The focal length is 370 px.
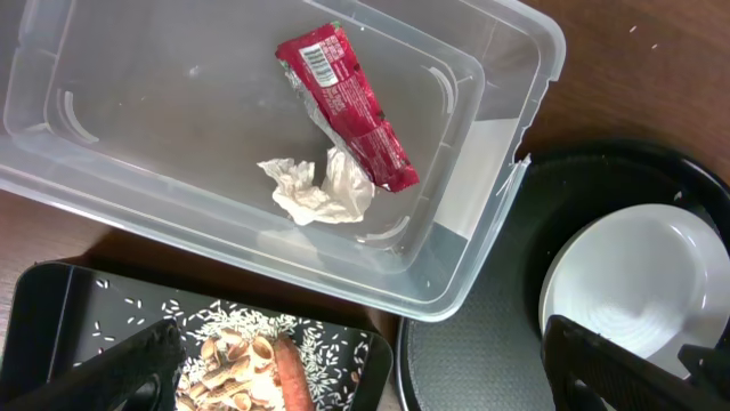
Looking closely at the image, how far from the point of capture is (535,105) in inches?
8.38

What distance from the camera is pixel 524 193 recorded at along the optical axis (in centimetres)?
32.6

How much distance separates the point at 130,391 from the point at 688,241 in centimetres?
44.8

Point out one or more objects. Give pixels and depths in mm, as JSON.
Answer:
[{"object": "red wrapper", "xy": [347, 109], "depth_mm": 267}, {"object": "tissue", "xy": [321, 192], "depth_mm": 269}]

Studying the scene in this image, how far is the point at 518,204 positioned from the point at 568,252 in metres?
0.063

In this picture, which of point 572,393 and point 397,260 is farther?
point 397,260

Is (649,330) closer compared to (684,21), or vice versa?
(684,21)

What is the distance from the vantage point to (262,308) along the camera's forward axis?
0.988ft

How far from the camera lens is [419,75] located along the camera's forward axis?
298 mm

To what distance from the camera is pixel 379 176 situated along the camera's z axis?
10.24 inches

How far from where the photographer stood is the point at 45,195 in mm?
211

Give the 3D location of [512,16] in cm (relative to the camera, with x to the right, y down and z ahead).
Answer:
(8.1, -10.5, 20.2)

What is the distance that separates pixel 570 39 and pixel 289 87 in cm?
24.3

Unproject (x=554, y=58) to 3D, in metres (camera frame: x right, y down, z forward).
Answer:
(0.105, -0.082, 0.205)

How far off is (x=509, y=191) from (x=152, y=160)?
0.848 ft

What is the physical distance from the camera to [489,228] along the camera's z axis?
21.9cm

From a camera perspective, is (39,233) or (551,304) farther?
(551,304)

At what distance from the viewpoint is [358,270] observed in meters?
0.289
